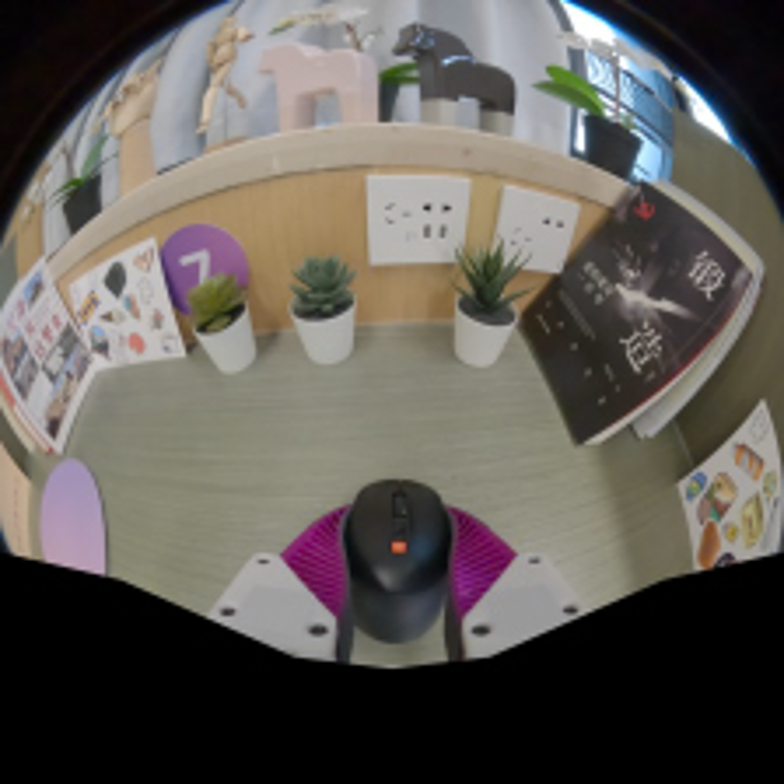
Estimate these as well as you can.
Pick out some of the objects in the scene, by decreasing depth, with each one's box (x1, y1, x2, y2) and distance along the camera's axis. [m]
- potted succulent: [452, 242, 528, 368]; 0.267 m
- potted succulent: [290, 256, 357, 364]; 0.265 m
- potted succulent: [189, 273, 256, 374]; 0.249 m
- green plant in black pot: [290, 256, 357, 318]; 0.242 m
- white power outlet: [497, 186, 581, 273]; 0.240 m
- white power outlet: [368, 175, 472, 266]; 0.236 m
- purple round disc: [161, 224, 248, 315]; 0.235 m

